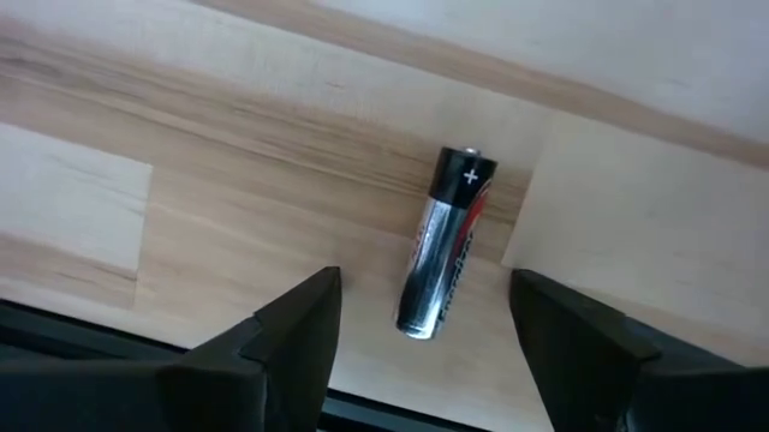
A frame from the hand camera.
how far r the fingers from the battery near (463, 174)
34 millimetres

